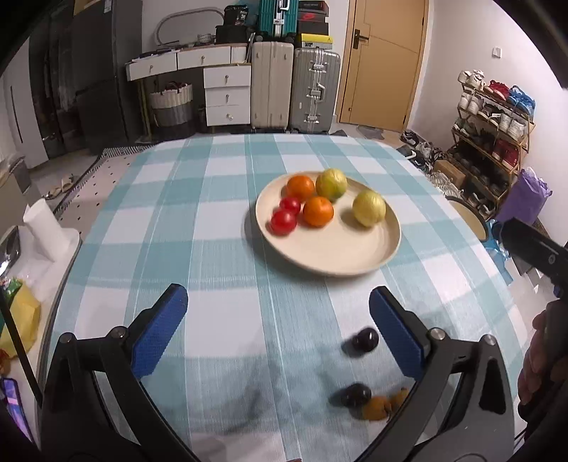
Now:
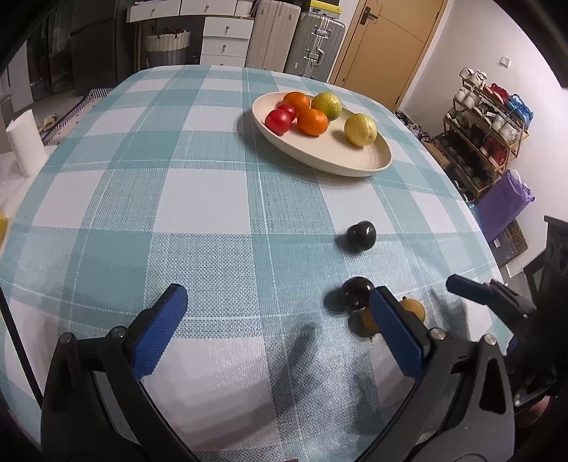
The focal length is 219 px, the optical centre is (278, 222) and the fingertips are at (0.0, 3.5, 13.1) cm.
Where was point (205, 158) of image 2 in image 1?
[218, 276]
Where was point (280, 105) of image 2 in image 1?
[284, 199]
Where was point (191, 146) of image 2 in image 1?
[204, 262]
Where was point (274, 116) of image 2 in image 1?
[278, 218]
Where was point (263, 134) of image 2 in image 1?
[270, 243]
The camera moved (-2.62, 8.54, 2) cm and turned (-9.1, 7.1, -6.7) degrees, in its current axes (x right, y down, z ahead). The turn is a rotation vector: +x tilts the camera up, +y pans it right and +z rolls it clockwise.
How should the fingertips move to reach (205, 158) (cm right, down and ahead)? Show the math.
Same point in image 1: (218, 276)
Lens distortion: too large to triangulate
Estimated depth ≈ 22.6 cm
Right of the camera ≈ -8.1 cm
Down from the camera ≈ -7.2 cm
From the fingertips = (right, down, depth) - fingertips = (-8.1, -7.2, 22.6) - (0.0, 3.5, 13.1) = (-8.1, -10.7, 9.5) cm
Between the fingers? no
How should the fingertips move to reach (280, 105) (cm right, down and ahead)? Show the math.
Same point in image 1: (284, 199)
Lens distortion: too large to triangulate
Estimated depth ≈ 28.5 cm
Right of the camera ≈ 0.3 cm
Down from the camera ≈ -17.0 cm
From the fingertips = (right, down, depth) - fingertips = (0.3, -17.0, 28.5) - (0.0, 3.5, 13.1) = (0.3, -20.5, 15.4) cm
Between the fingers? no
